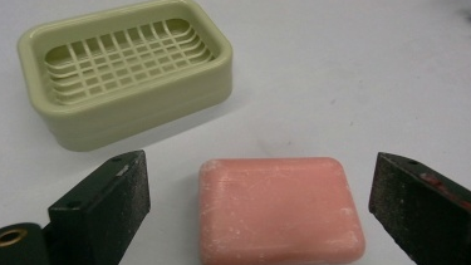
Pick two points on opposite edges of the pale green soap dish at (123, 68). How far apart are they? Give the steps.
Real size ≈ 11.8 cm
Opposite edges: (29, 96), (230, 46)
Size in the image = √((230 − 29)² + (96 − 46)²) = 207 px
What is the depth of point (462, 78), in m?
0.231
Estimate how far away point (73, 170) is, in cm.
15.9
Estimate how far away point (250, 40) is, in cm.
23.4
